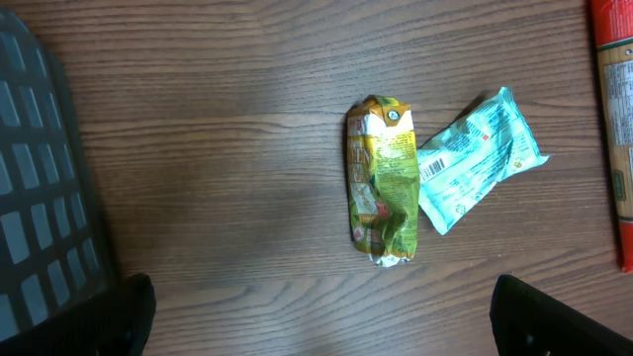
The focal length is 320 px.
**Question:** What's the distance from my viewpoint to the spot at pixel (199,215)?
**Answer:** It's about 29.4 centimetres away.

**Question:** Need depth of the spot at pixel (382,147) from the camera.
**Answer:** It's 25.5 centimetres away.

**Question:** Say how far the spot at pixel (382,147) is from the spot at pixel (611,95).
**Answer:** I'd say 25.7 centimetres.

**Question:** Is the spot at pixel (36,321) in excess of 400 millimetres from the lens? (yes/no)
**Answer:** No.

